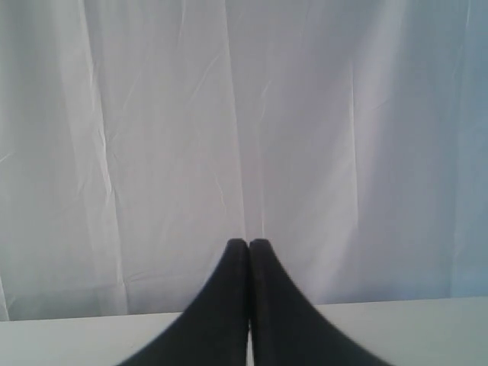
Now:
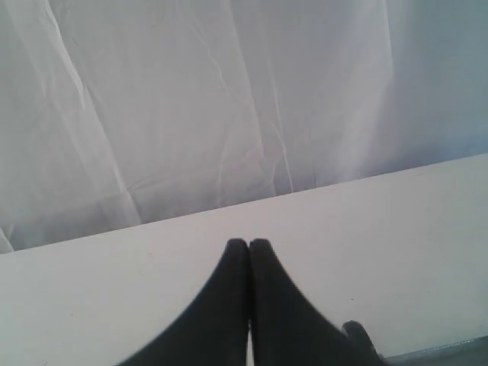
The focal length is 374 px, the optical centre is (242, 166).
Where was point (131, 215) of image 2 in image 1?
[121, 305]
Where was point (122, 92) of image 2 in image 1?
[141, 200]
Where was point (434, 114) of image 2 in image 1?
[389, 259]
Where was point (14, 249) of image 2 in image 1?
[10, 319]
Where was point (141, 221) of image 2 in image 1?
[128, 312]
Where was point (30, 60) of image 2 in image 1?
[76, 165]
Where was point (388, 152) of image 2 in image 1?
[350, 284]
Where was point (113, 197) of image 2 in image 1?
[109, 286]
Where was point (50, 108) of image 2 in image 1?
[80, 203]
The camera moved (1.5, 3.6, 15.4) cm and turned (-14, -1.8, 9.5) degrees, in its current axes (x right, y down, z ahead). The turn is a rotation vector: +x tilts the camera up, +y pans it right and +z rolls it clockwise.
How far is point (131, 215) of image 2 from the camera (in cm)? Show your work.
In image 1: (121, 305)
Lens distortion: small
Without the rotation = (121, 305) rotated by (14, 1.8, -9.5) degrees = (156, 223)
Disparity in x = 156 - 131 = 25 px
Pixels from centre = 156 - 242 = -86 px
Depth = (focal length · move right - pixels from centre · move ahead) / disparity = (374 · 1.5 - (-86) · 15.4) / 25 = (561 - (-1324.4)) / 25 = 1885.4 / 25 = 75.4 cm
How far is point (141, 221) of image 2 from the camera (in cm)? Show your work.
In image 1: (128, 312)
Lens distortion: small
Without the rotation = (128, 312) rotated by (14, 1.8, -9.5) degrees = (164, 228)
Disparity in x = 164 - 141 = 23 px
Pixels from centre = 164 - 242 = -78 px
Depth = (focal length · move right - pixels from centre · move ahead) / disparity = (374 · 1.5 - (-78) · 15.4) / 23 = (561 - (-1201.2)) / 23 = 1762.2 / 23 = 76.6 cm
